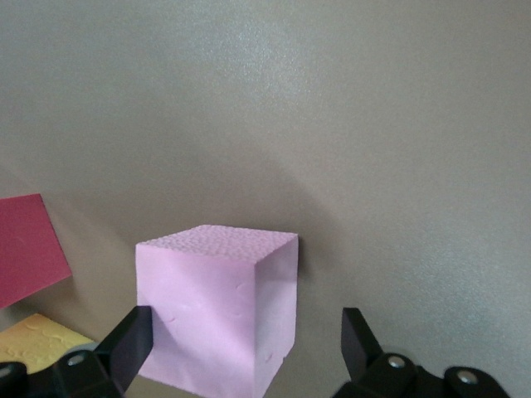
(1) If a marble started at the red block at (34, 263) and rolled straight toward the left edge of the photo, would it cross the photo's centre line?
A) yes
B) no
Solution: B
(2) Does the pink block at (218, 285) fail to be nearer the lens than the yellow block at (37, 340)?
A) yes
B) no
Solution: B
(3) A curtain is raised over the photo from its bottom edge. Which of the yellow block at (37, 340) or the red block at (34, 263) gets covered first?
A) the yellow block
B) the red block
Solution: A
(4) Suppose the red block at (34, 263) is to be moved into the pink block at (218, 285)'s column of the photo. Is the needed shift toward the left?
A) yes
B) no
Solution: B
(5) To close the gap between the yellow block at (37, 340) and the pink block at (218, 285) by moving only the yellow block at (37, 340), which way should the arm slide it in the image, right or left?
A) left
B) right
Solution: B
